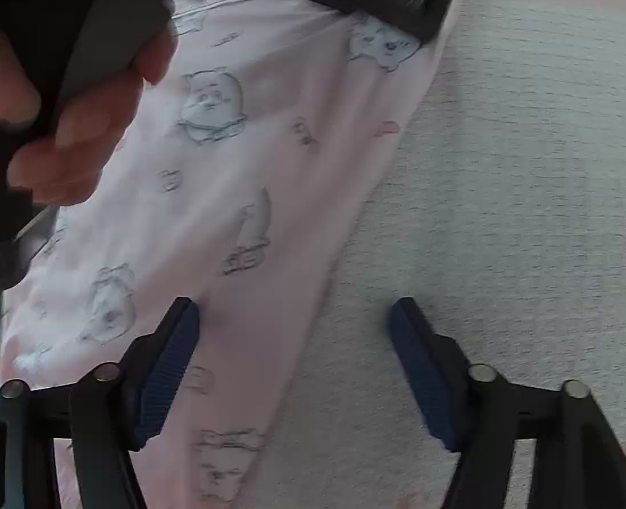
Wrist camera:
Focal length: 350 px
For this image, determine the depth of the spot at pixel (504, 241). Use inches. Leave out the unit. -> 4.7
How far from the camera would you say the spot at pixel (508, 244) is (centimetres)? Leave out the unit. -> 11.9
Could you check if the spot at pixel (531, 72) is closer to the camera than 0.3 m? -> Yes.
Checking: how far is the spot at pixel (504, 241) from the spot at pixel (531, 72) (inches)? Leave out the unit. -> 3.2
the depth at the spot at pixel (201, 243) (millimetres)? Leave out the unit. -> 155
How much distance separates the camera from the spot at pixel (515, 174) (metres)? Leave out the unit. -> 0.121
